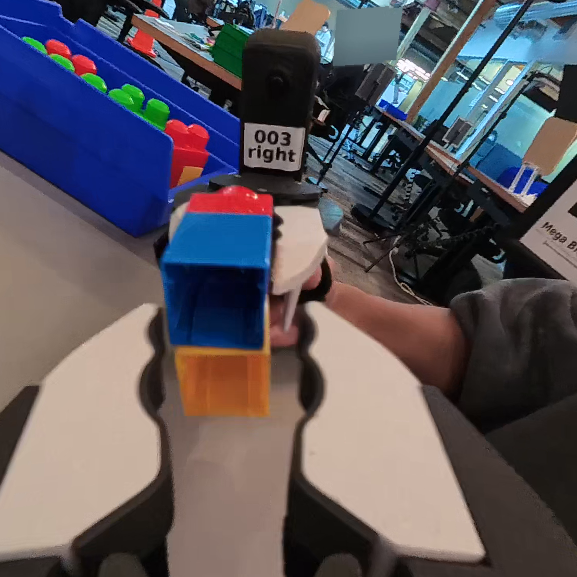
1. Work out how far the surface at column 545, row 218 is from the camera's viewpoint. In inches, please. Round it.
About 28 in.
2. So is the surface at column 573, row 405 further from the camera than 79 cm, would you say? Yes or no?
No.
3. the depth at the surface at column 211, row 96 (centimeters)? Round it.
About 174 cm.
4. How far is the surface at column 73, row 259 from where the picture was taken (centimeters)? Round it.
About 32 cm.
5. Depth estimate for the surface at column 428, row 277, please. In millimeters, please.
About 3306 mm.
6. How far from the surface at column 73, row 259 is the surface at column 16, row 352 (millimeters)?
About 113 mm.
